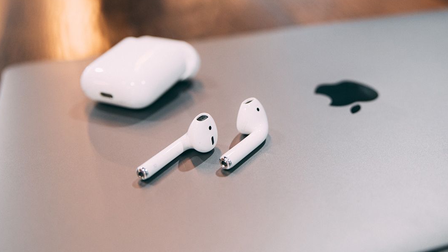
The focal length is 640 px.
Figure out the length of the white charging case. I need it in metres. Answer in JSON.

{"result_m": 0.054}

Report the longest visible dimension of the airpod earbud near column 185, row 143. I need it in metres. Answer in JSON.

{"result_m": 0.036}

